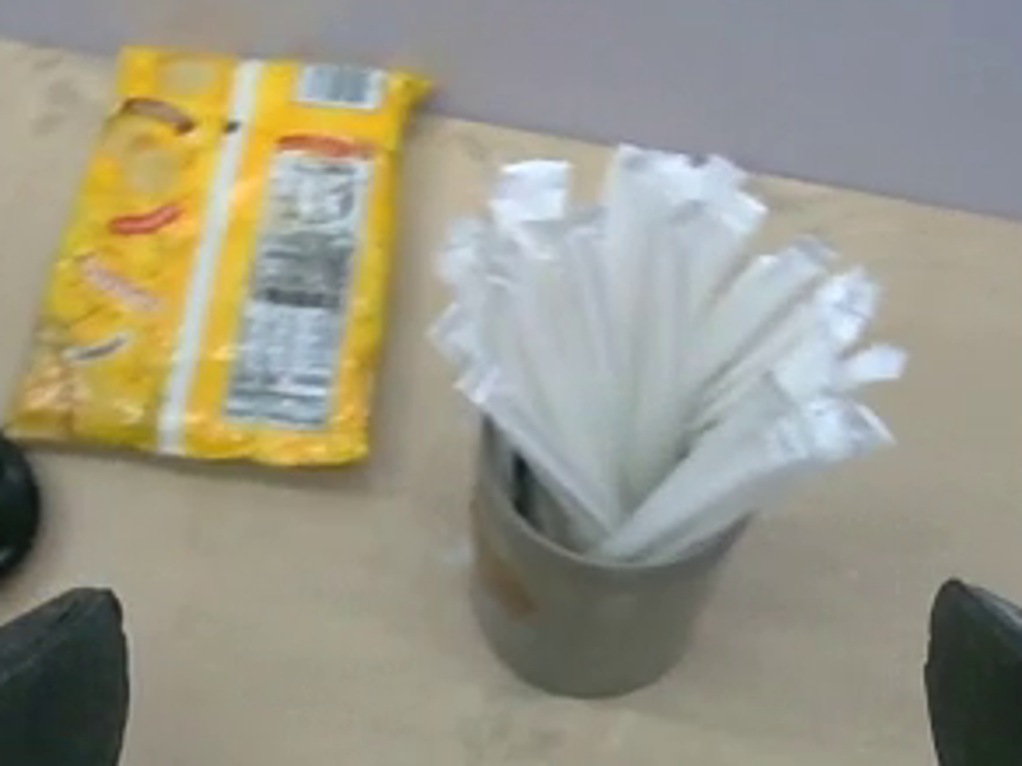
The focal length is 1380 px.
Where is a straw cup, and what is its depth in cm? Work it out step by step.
Position in the image: (526, 610)
Endpoints: (470, 541), (694, 621)
Size in pixels = √((694 - 470)² + (621 - 541)²) = 238 px
Real size ≈ 9.5 cm
Depth = focal length · real size / size in pixels = 1380 · 9.5 / 238 = 55.1 cm
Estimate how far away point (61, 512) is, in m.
0.64
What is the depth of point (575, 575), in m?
0.49
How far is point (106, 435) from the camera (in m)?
0.64
